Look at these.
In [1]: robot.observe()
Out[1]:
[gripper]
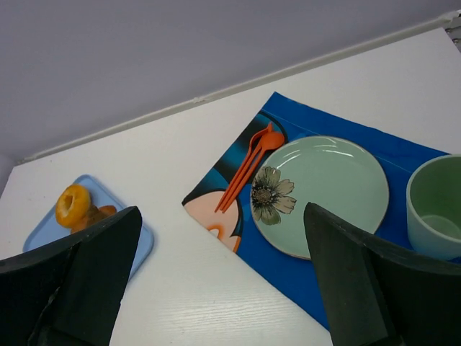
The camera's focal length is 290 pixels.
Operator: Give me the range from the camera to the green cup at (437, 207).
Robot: 33.9 centimeters
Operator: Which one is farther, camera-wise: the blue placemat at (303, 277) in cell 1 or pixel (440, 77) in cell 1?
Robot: Pixel (440, 77) in cell 1
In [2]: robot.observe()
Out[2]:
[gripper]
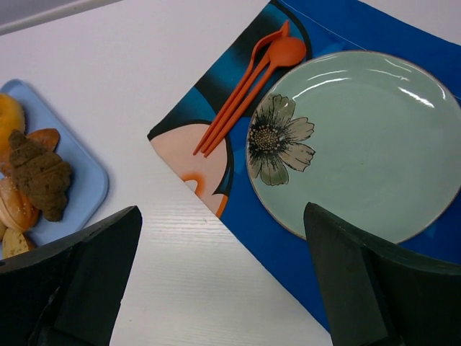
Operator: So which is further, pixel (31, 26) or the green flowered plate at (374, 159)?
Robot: Pixel (31, 26)
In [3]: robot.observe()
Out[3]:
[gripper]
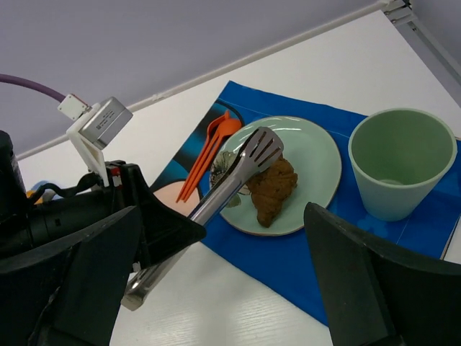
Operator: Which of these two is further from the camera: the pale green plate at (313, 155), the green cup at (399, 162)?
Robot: The pale green plate
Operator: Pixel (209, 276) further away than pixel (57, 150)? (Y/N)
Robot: N
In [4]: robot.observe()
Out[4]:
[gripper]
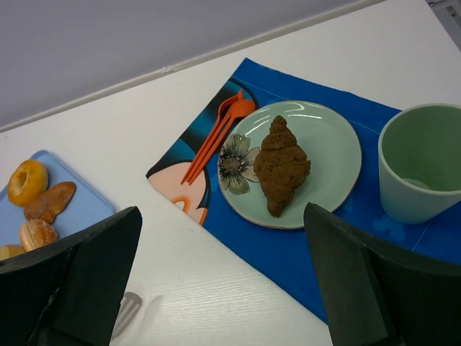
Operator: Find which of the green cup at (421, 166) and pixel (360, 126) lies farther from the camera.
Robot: Pixel (360, 126)
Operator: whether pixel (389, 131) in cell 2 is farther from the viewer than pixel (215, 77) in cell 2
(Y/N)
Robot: N
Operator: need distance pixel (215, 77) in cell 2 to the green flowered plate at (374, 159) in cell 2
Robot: 20.7 centimeters
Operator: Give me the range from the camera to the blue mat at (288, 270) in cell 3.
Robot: 36.1 centimeters
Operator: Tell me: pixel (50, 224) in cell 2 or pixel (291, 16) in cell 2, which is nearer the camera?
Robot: Pixel (291, 16) in cell 2
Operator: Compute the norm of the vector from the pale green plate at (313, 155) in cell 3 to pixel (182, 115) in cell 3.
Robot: 28.9 centimeters
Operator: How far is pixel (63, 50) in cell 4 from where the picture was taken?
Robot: 56.7 centimeters
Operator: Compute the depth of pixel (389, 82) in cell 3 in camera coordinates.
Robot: 44.3 centimeters
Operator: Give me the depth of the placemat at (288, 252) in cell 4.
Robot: 35.3 centimeters
